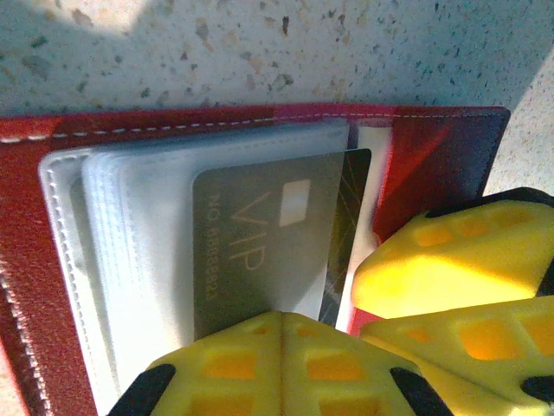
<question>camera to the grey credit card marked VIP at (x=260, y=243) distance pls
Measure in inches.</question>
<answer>around 3.1 inches</answer>
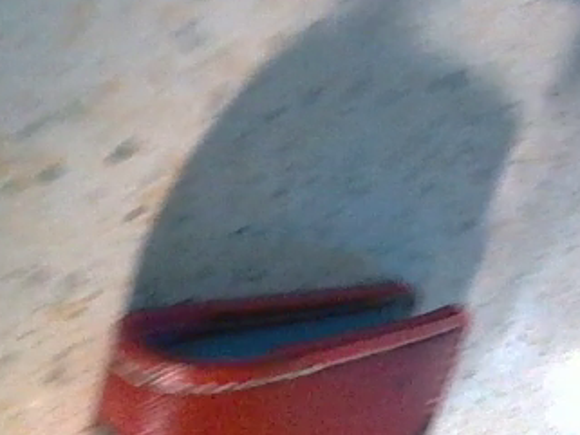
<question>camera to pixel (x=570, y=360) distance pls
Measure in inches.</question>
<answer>around 10.3 inches</answer>
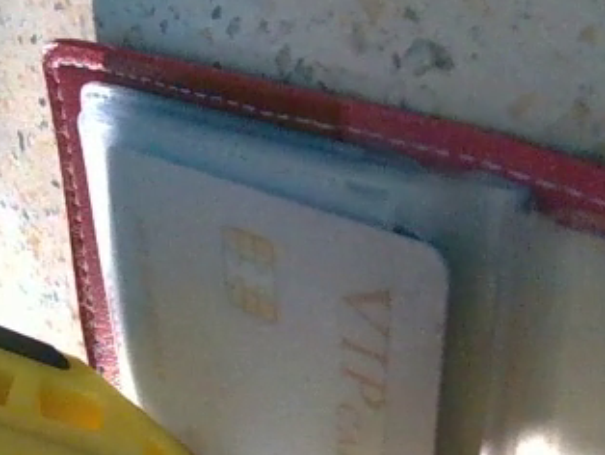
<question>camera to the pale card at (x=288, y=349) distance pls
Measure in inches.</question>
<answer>around 3.5 inches</answer>
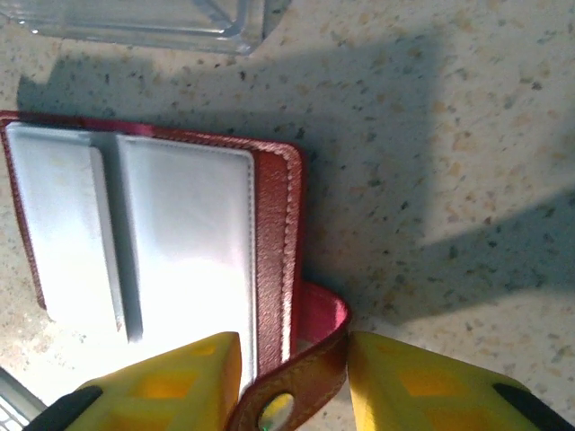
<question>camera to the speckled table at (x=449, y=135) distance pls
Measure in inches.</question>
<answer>around 3.2 inches</answer>
